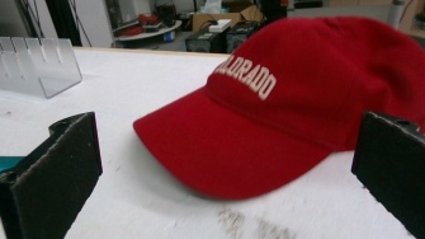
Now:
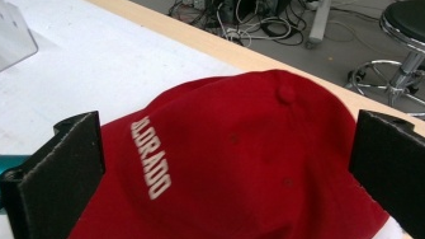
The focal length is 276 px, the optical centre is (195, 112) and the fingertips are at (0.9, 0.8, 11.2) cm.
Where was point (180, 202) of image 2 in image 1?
[290, 92]
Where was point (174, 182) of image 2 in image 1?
[279, 79]
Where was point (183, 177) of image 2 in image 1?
[285, 72]
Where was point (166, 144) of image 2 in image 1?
[259, 59]
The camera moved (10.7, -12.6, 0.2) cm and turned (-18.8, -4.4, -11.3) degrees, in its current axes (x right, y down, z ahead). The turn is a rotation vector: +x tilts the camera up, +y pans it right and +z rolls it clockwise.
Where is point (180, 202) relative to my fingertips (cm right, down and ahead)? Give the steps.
Same point in image 1: (290, 92)
Lens distortion: small
With the camera's turn undone = (290, 92) rotated by (18.8, 4.4, 11.3) degrees = (334, 18)
Disparity in y = 18 - 202 = -184 px
Pixels from centre = 18 - 112 = -94 px
Depth = (focal length * move down - pixels from centre * move ahead) / disparity = (276 * (-12.6) - (-94) * 0.2) / (-184) = (-3477.6 - (-18.8)) / (-184) = -3458.8 / (-184) = 18.8 cm
Right of the camera = (x - centre x) * depth / focal length = (180 - 195) * 18.8 / 276 = -1.0 cm
Down from the camera = (y - centre y) * depth / focal length = (202 - 112) * 18.8 / 276 = 6.1 cm
Offset = (right, down, depth) - fingertips = (-1.0, 6.1, 18.8) - (0.9, 0.8, 11.2) = (-1.9, 5.3, 7.6) cm
Is that point where the fingertips would close? no
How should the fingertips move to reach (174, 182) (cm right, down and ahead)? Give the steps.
Same point in image 1: (279, 79)
Lens distortion: small
With the camera's turn undone = (279, 79) rotated by (18.8, 4.4, 11.3) degrees = (327, 0)
Disparity in y = 0 - 182 = -182 px
Pixels from centre = 0 - 112 = -112 px
Depth = (focal length * move down - pixels from centre * move ahead) / disparity = (276 * (-12.6) - (-112) * 0.2) / (-182) = (-3477.6 - (-22.4)) / (-182) = -3455.2 / (-182) = 19.0 cm
Right of the camera = (x - centre x) * depth / focal length = (174 - 195) * 19.0 / 276 = -1.4 cm
Down from the camera = (y - centre y) * depth / focal length = (182 - 112) * 19.0 / 276 = 4.8 cm
Offset = (right, down, depth) - fingertips = (-1.4, 4.8, 19.0) - (0.9, 0.8, 11.2) = (-2.3, 4.0, 7.8) cm
Is that point where the fingertips would close? no
